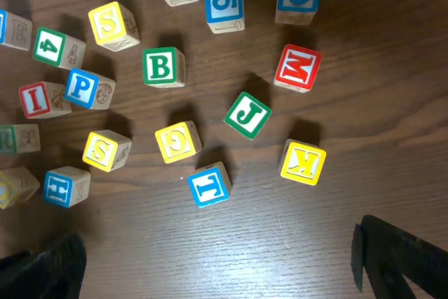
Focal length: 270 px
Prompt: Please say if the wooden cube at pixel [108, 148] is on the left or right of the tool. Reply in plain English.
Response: Pretty sure it's left.

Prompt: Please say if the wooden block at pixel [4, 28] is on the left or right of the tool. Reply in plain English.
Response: Pretty sure it's left.

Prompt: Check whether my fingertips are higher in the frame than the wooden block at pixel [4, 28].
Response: Nope.

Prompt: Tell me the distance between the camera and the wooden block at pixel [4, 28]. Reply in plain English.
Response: Depth: 250 mm.

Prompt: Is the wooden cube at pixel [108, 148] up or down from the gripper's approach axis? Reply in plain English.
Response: The gripper should go down.

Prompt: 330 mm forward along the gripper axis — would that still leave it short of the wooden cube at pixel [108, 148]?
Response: Nope

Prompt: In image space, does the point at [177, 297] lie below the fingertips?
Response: Yep.

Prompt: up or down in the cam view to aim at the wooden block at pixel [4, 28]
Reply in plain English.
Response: Up, in its own frame.

